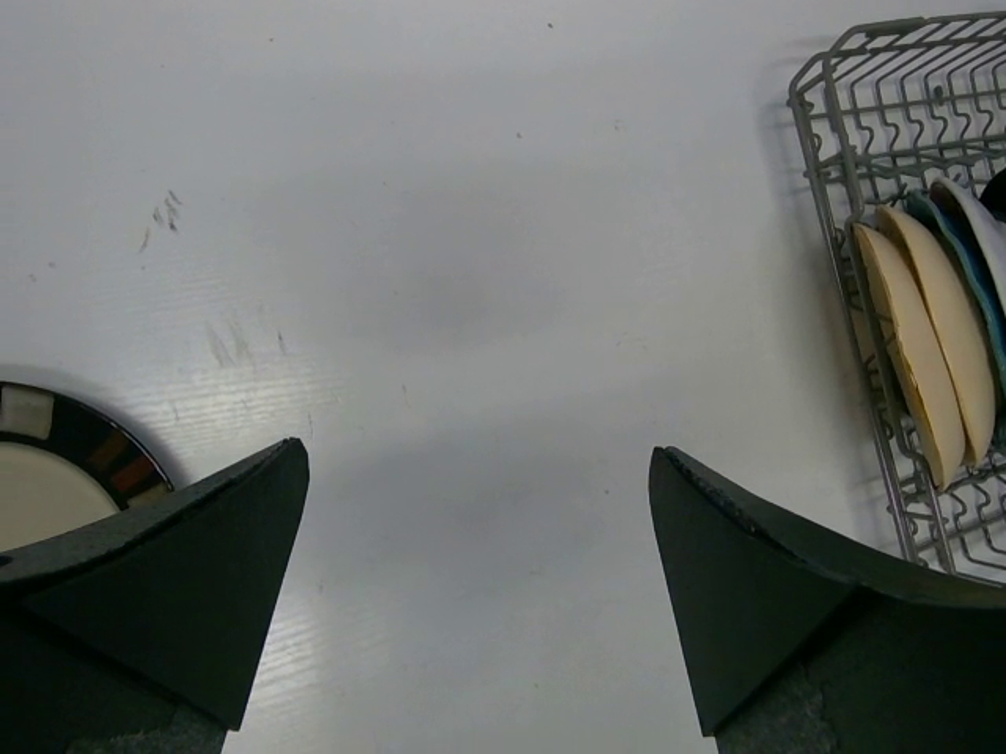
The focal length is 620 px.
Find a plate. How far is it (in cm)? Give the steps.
Pixel: (931, 399)
Edges: (875, 232), (955, 472)
Apparent size = √((955 - 875)² + (472 - 232)²) = 253 px
Physical size ≈ 16.0 cm
Distance = focal length · physical size / apparent size = 620 · 16.0 / 253 = 39.2 cm
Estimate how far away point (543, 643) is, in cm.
42.7
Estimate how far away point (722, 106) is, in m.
0.505
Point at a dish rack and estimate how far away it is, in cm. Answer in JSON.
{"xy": [896, 109], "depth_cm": 55.3}
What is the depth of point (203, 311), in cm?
38.5
